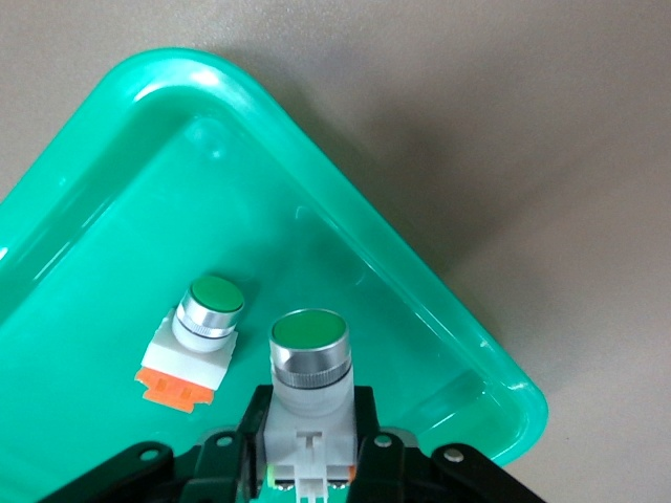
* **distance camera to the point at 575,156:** 0.182 m
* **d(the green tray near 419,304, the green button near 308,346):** 0.074 m
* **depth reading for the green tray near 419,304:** 0.184 m
